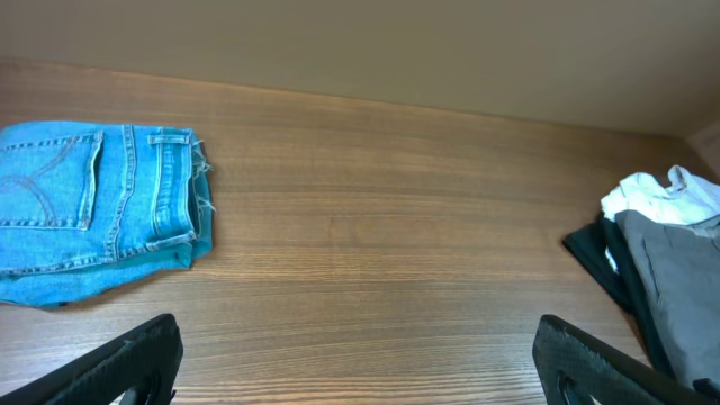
Prompt: How big is the gap between the gripper tips and the light-blue jeans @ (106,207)?
A) 22.2 cm
B) 43.5 cm
C) 85.5 cm
Response: B

